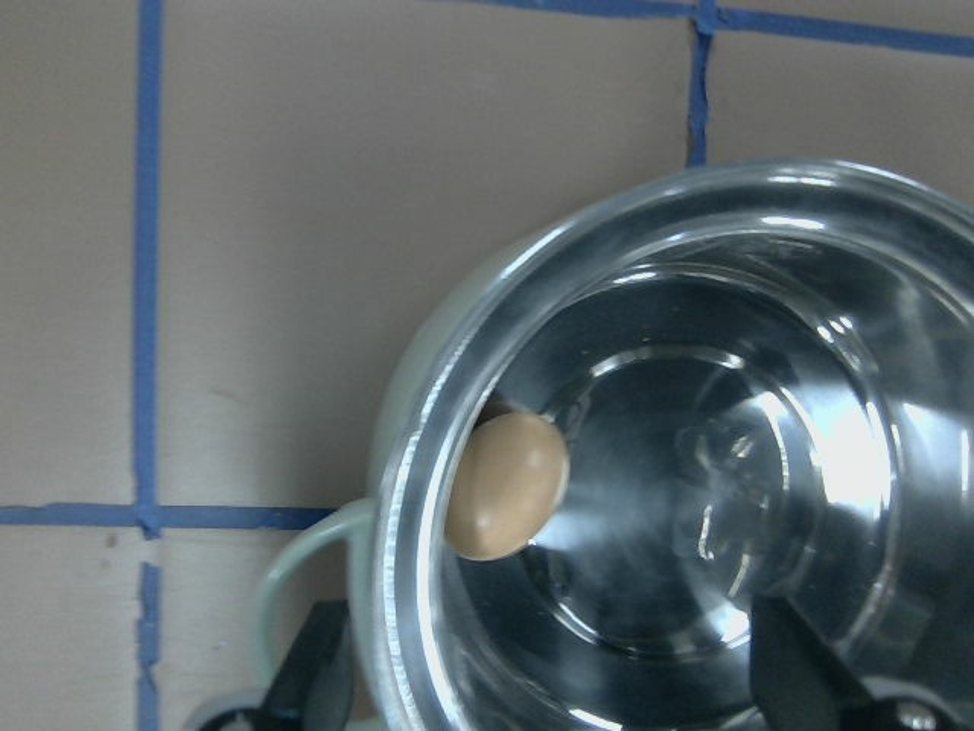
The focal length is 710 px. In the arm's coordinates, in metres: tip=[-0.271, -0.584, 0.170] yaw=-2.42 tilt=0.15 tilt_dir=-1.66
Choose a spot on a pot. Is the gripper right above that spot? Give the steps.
Pot: pixel (741, 338)
Spot straight below the gripper: (501, 530)
Offset right in the image ≈ 0.106 m
Offset up in the image ≈ 0.067 m
Image right, in the arm's axes = (cos(yaw), sin(yaw)) = (cos(-2.42), sin(-2.42)) = (-0.751, -0.661)
Image up, in the arm's axes = (-sin(yaw), cos(yaw)) = (0.661, -0.751)
Move = offset right * image right + offset up * image up = 0.106 * (-0.751, -0.661) + 0.067 * (0.661, -0.751) = (-0.035, -0.120) m
Goal = tip + move = (-0.271, -0.584) + (-0.035, -0.120) = (-0.306, -0.704) m
Distance to move = sqrt((-0.035)^2 + (-0.120)^2) = 0.125 m
Lined up (within 0.02 m)? 0.125 >= 0.02, so no
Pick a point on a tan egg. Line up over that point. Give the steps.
Tan egg: pixel (512, 471)
Spot straight below the gripper: (501, 530)
Offset right in the image ≈ 0.004 m
Offset up in the image ≈ 0.020 m
Image right, in the arm's axes = (cos(yaw), sin(yaw)) = (cos(-2.42), sin(-2.42)) = (-0.751, -0.661)
Image up, in the arm's axes = (-sin(yaw), cos(yaw)) = (0.661, -0.751)
Move = offset right * image right + offset up * image up = 0.004 * (-0.751, -0.661) + 0.020 * (0.661, -0.751) = (0.010, -0.018) m
Goal = tip + move = (-0.271, -0.584) + (0.010, -0.018) = (-0.261, -0.602) m
Distance to move = sqrt(0.010^2 + (-0.018)^2) = 0.021 m
Lined up already (within 0.02 m)? 0.021 >= 0.02, so no
